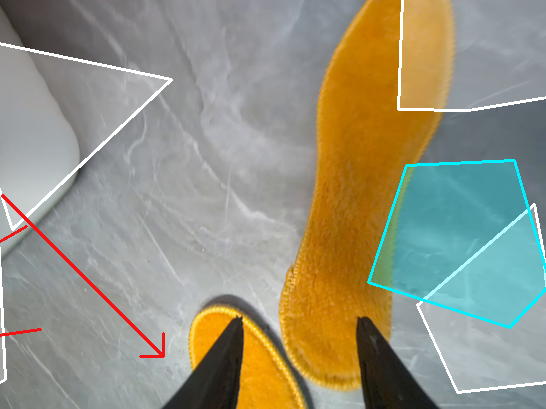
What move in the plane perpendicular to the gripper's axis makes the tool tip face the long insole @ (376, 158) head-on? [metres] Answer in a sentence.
Aligning the claw with the long insole @ (376, 158) in the end effector's frame takes 0.049 meters right and 0.043 meters up.
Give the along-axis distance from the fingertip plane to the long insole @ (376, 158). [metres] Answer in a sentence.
Only counting the approach direction, the long insole @ (376, 158) is forward of the fingertip plane by 0.084 meters.
